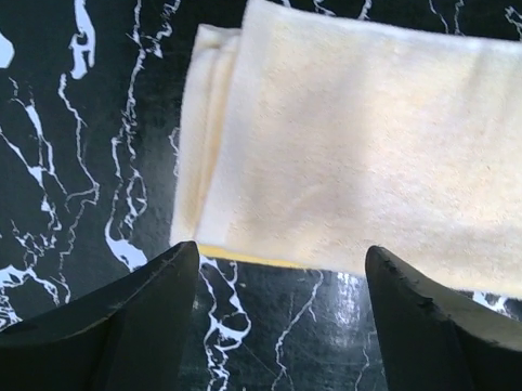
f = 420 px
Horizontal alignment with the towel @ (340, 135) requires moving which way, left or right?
Right, I think.
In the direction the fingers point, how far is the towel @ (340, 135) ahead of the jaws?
Roughly 86 mm ahead of the tips.
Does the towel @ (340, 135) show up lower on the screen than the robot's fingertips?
No.
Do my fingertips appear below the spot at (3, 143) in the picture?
Yes.
